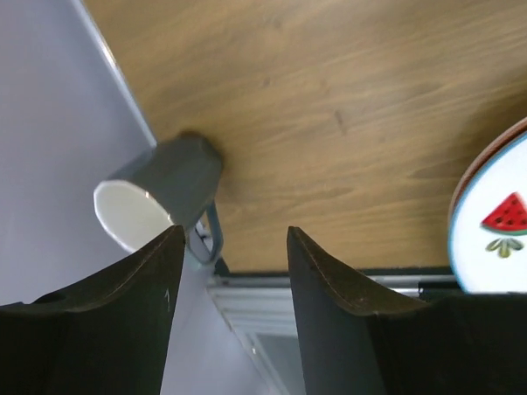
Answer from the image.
The fruit plate near (488, 219) — left of the gripper or not?
no
Is the mug near (166, 189) to the gripper's left or to its right? Use a full sentence.
To reach the mug near (166, 189), the hand has to go left.
How much reach is still needed along the approach axis to get level with the fruit plate near (488, 219), in centimeters? Use a full sentence.
Along where the gripper points, the separation between its tips and the fruit plate near (488, 219) is 6.2 cm.
